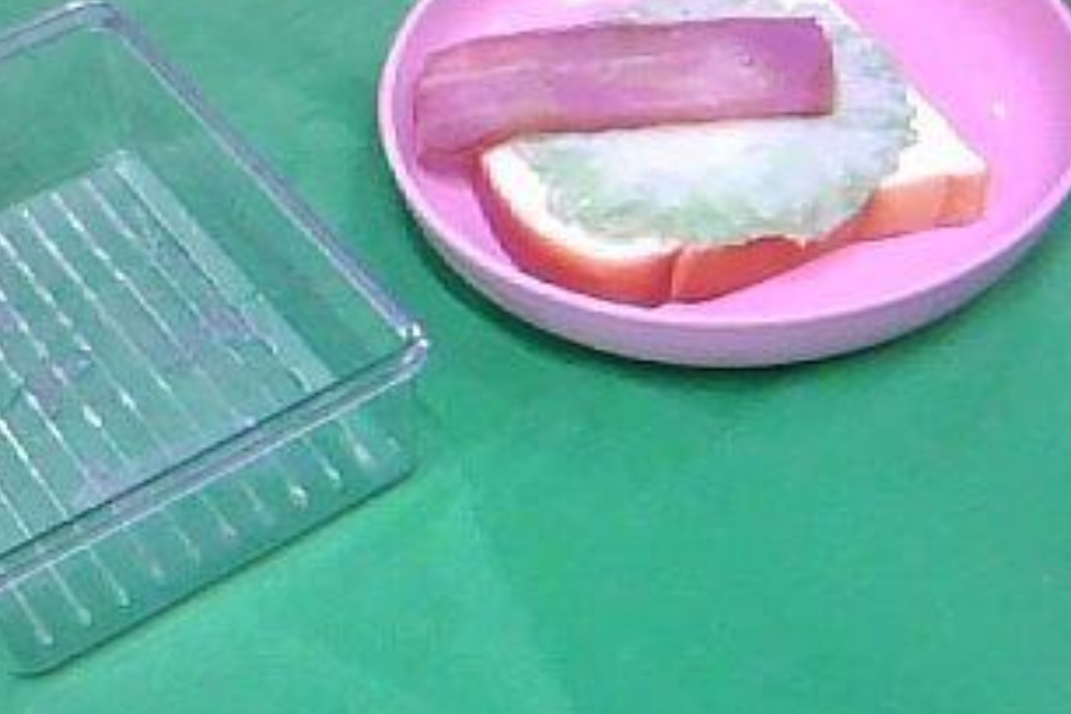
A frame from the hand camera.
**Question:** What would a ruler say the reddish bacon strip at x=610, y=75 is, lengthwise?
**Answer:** About 12.6 cm

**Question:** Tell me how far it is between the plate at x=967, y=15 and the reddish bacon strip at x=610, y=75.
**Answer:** About 12.2 cm

